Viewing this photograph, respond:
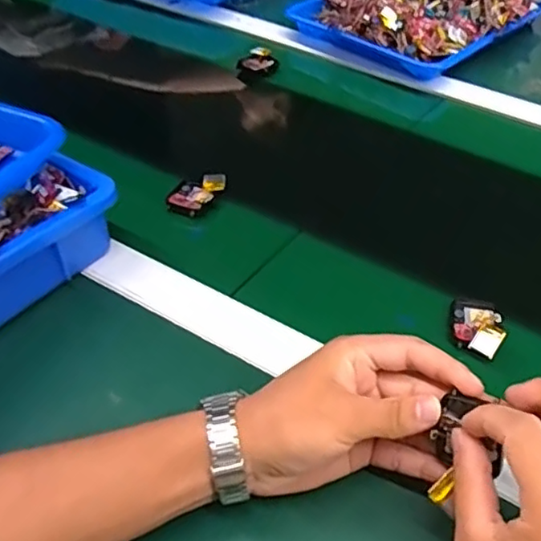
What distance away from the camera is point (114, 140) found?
211.4 cm

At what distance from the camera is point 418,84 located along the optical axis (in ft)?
2.345

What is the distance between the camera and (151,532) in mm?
340

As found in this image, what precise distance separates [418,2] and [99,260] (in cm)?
51.8

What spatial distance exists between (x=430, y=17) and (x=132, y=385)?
1.898 feet

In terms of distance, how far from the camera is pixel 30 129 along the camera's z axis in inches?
18.49

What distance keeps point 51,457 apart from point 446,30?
648 millimetres

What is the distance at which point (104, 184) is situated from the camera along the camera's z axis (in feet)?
1.560

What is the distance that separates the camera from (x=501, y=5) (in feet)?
2.504

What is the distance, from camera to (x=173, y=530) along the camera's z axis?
0.343 metres

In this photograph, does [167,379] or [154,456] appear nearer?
[154,456]

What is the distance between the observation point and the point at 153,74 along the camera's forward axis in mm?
1700

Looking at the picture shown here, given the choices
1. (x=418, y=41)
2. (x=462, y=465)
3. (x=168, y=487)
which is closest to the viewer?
(x=462, y=465)

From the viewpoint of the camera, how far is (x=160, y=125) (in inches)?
87.75

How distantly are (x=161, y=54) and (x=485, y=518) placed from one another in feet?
5.243

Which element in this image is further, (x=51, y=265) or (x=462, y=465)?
(x=51, y=265)

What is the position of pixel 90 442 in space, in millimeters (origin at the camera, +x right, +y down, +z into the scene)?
(-90, 89, 334)

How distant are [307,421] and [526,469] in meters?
0.113

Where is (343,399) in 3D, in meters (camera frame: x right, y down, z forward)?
(0.039, 0.068, 0.321)

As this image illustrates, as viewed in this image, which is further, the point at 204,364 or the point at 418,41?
the point at 418,41

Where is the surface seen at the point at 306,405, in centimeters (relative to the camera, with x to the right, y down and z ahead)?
(2.0, 7.0, 32.1)

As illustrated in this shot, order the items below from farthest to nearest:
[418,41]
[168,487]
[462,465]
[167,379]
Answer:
[418,41]
[167,379]
[168,487]
[462,465]

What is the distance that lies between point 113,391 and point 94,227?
0.129 metres
